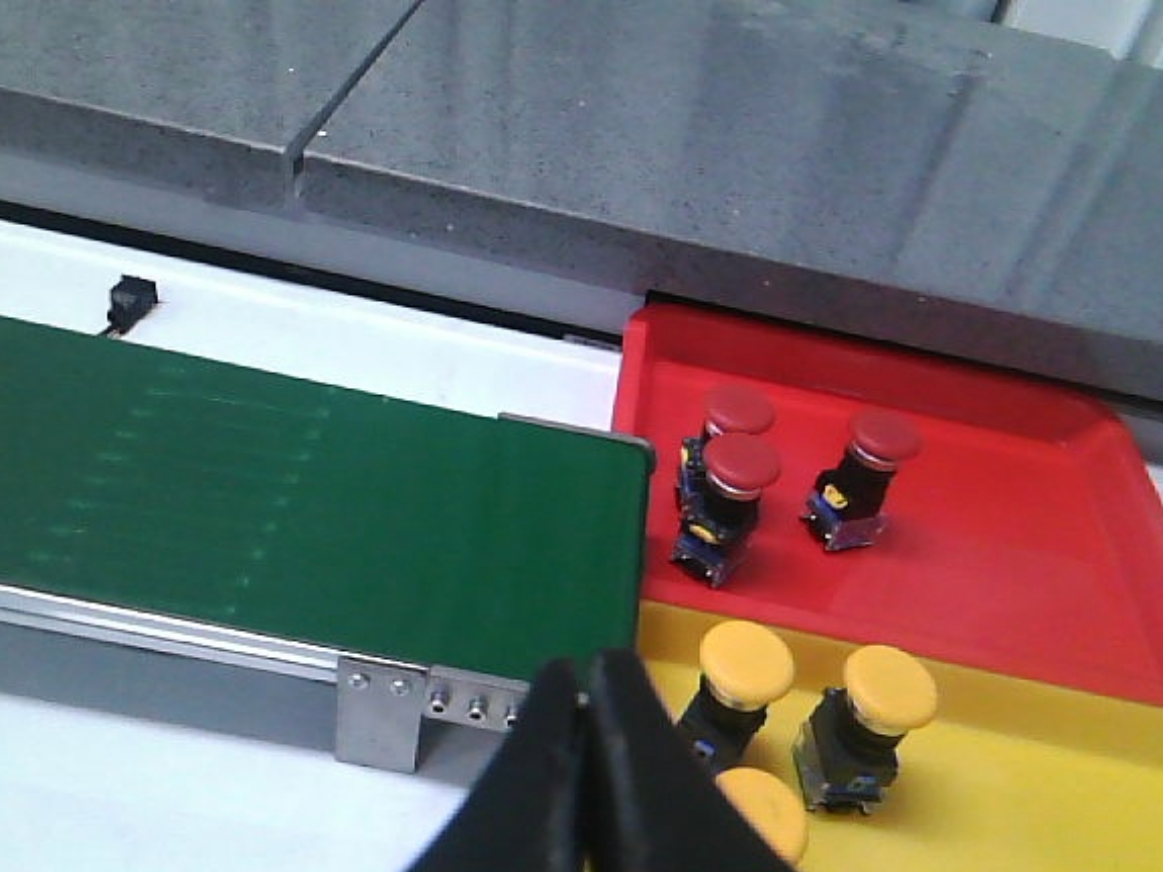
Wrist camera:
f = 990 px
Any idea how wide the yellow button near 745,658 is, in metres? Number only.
0.037
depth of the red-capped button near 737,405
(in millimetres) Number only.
511
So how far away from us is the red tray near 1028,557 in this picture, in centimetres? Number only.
57.7
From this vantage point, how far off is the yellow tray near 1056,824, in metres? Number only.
0.446
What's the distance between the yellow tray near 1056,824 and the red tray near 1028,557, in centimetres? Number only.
17.4
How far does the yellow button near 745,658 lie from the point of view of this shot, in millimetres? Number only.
391
